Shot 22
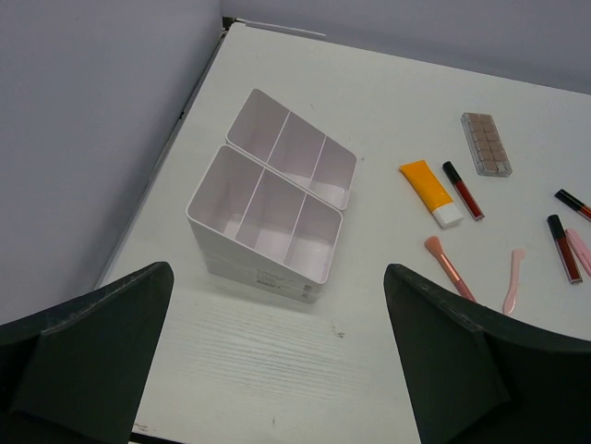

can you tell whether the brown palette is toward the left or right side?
right
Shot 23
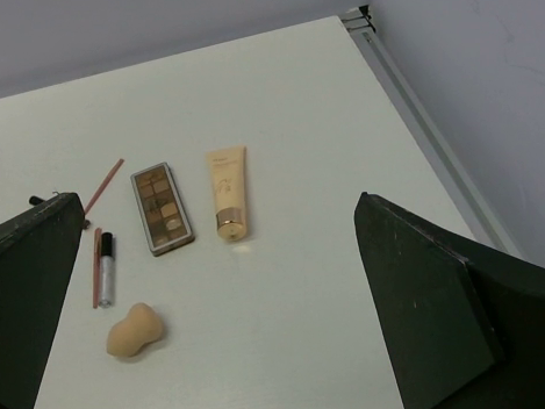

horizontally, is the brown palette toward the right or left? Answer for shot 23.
left
